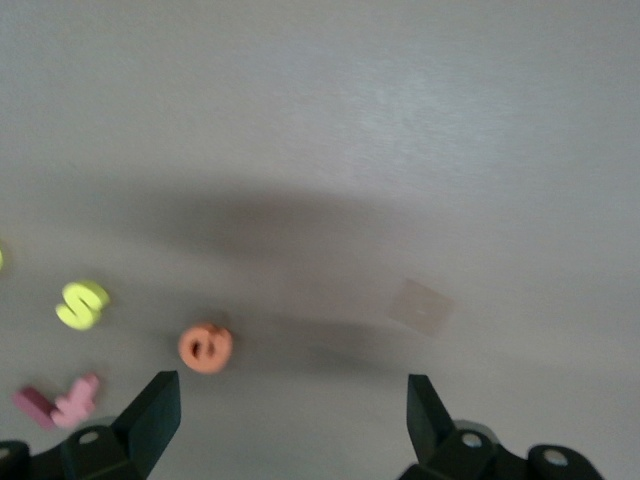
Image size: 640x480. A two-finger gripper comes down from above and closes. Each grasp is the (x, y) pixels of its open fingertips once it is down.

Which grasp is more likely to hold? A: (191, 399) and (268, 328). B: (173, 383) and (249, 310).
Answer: B

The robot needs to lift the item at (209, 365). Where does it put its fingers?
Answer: [[171, 321], [242, 369]]

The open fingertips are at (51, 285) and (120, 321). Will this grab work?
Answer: Yes

